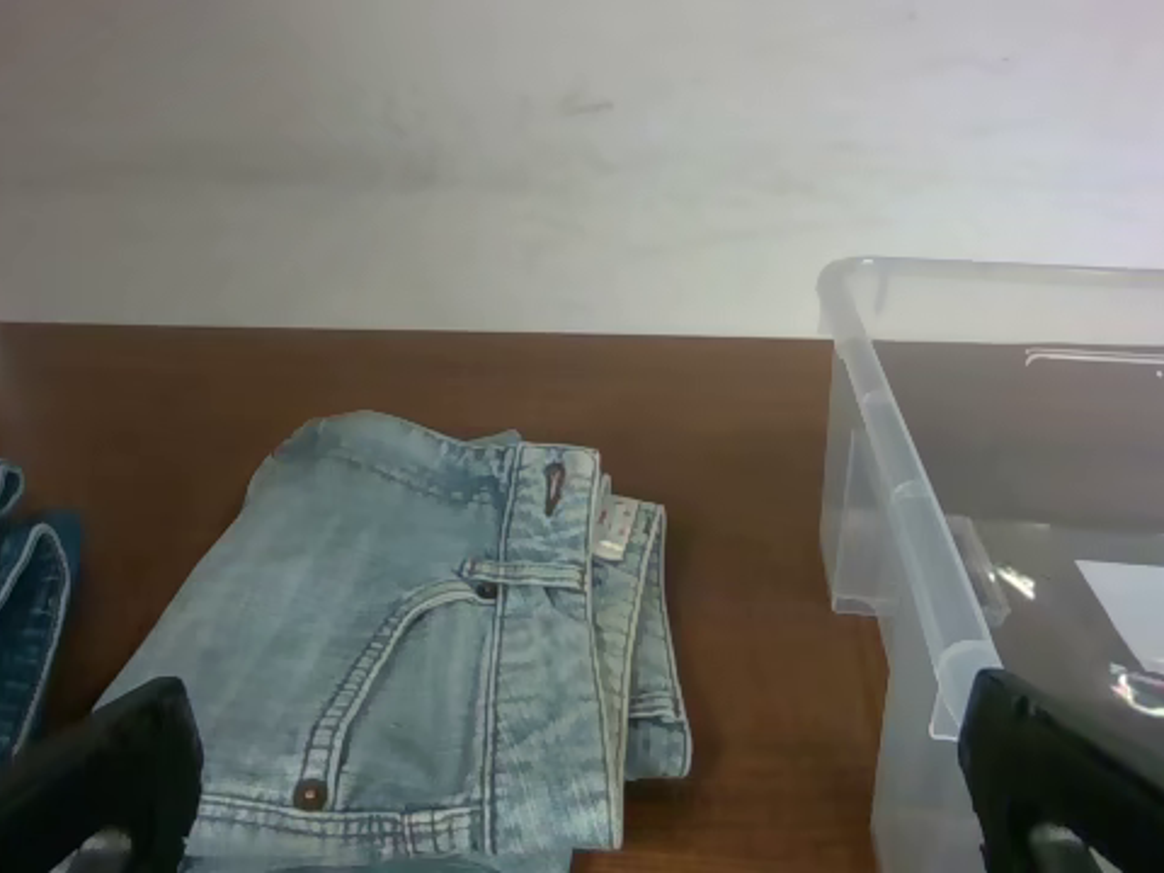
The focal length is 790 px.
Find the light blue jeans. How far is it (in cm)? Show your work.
Position in the image: (420, 658)
Edge pixels: (146, 641), (670, 641)
Apparent span = 670 - 146 = 524 px
Physical span ≈ 19.7 cm
Depth = focal length · physical span / apparent span = 790 · 19.7 / 524 = 29.7 cm
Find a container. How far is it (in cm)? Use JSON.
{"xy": [1094, 488], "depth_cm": 38.5}
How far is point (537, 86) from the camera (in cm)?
54.7
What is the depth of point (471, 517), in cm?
35.3
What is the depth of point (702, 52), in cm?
52.9
